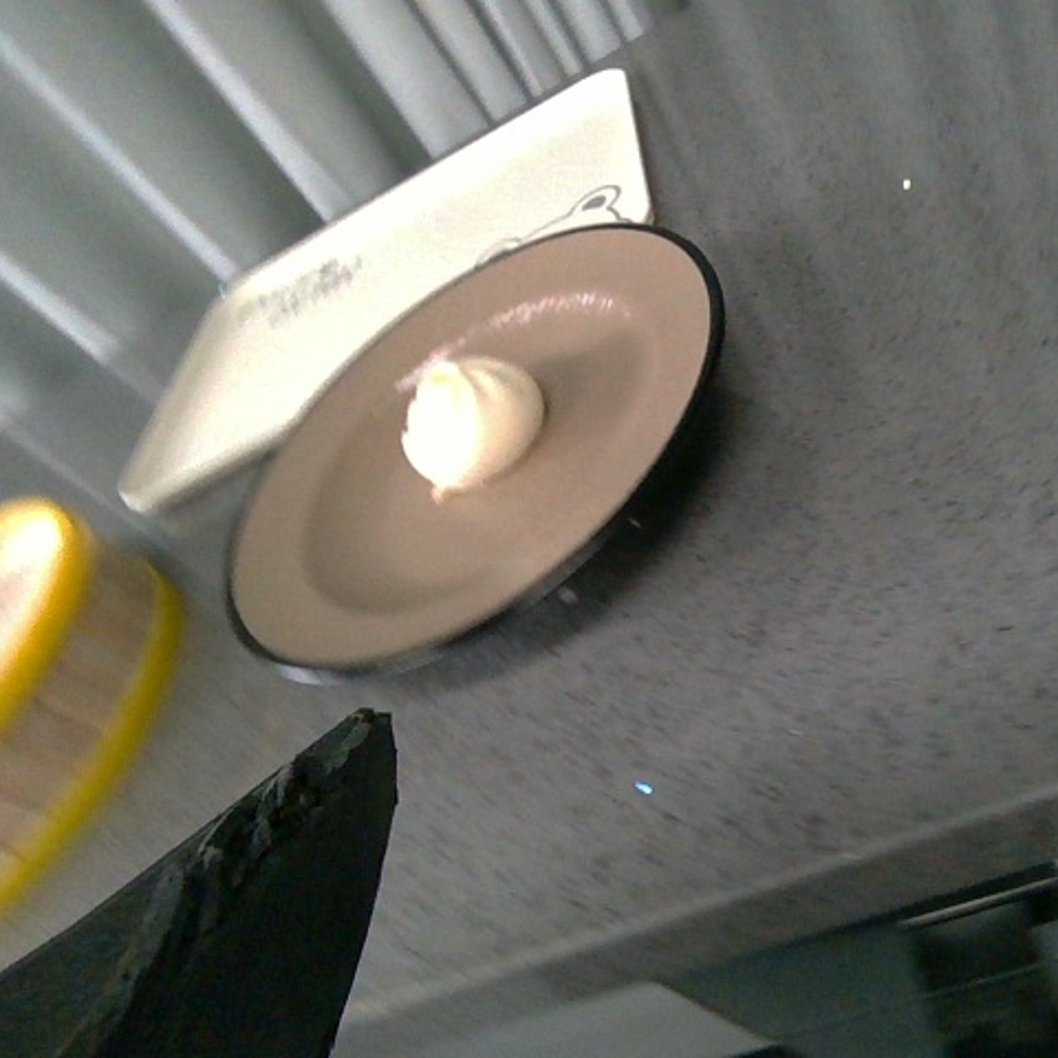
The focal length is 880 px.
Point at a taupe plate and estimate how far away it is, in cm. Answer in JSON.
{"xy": [360, 574], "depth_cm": 34.0}
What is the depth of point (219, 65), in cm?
65.6
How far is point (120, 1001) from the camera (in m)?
0.059
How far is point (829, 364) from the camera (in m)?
0.332
